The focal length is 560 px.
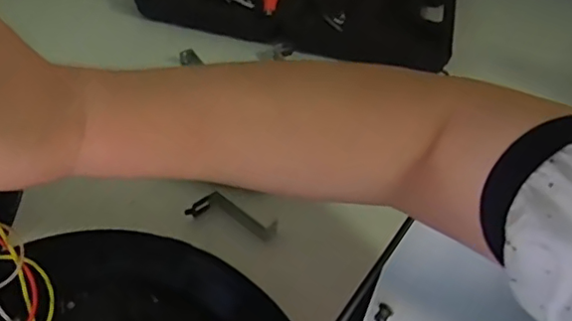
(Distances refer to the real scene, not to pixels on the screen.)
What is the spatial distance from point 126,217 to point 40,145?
190 mm

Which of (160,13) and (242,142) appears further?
(160,13)

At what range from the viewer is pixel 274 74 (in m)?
0.30

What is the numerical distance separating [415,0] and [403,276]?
34.2 cm

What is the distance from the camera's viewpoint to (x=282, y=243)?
0.42m

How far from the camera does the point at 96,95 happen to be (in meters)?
0.24

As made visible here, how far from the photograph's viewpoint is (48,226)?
400mm

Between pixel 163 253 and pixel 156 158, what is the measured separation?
10.7 centimetres

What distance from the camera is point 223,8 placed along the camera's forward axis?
0.60 meters

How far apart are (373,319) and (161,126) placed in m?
0.67

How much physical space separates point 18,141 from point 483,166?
0.722ft

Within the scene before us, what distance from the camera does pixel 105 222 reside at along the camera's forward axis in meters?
0.41

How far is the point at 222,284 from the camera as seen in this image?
0.35m

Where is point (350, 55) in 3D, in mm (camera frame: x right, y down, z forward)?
(65, -112, 594)

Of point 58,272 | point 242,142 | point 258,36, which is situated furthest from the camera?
point 258,36

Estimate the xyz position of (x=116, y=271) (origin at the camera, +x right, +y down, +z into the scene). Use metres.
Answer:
(-0.110, 0.071, 0.351)

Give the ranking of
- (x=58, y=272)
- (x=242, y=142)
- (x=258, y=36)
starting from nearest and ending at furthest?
1. (x=242, y=142)
2. (x=58, y=272)
3. (x=258, y=36)

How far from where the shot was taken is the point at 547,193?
0.26 metres

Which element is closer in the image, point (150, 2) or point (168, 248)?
point (168, 248)

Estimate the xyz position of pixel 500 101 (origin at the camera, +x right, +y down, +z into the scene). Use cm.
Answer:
(11.1, -3.2, 31.0)

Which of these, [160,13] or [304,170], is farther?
[160,13]

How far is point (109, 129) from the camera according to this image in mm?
249

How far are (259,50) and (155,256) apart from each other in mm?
295
